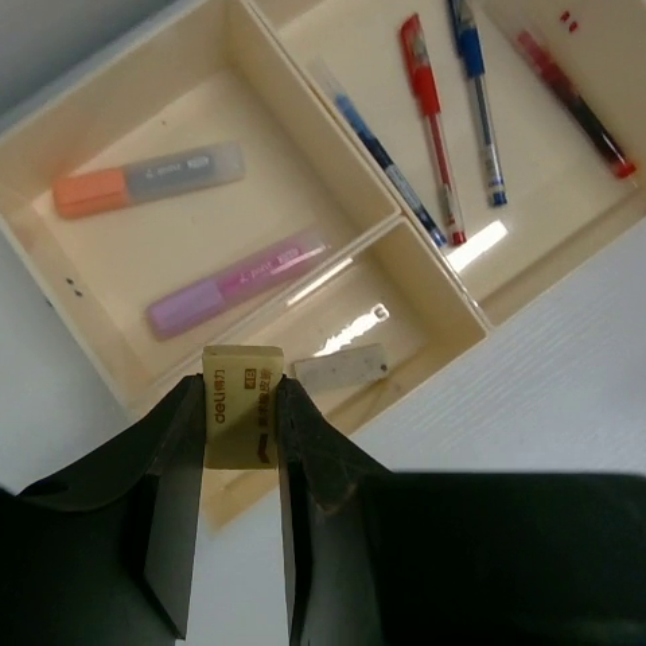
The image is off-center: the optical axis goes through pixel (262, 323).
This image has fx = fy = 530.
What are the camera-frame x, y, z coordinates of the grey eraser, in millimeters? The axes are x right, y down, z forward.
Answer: (45, 26, 315)
